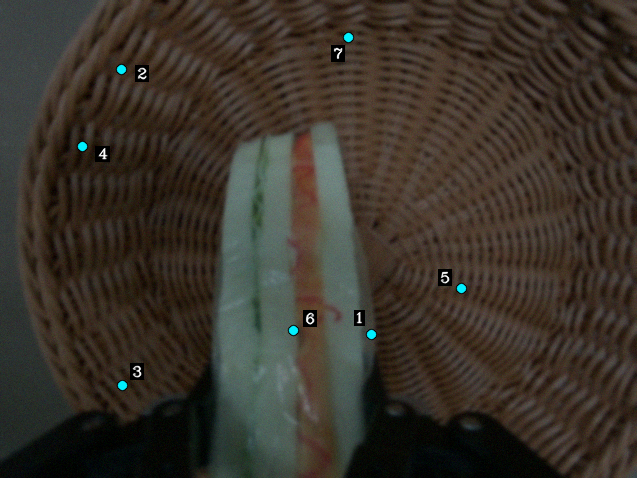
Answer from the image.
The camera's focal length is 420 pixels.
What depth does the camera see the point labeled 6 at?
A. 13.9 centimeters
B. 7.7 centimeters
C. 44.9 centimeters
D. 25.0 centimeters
A
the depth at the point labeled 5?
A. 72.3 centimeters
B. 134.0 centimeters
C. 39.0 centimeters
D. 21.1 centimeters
D
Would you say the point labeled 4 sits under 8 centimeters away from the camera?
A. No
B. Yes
A
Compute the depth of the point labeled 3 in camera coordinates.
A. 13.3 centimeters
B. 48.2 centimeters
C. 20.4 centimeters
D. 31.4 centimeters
C
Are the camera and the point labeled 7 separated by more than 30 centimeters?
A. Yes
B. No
B
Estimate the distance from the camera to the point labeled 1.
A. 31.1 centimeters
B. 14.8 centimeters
B
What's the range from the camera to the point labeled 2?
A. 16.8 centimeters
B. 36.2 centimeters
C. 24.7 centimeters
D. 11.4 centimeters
A
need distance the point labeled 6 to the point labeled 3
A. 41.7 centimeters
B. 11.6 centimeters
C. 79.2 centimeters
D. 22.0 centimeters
B
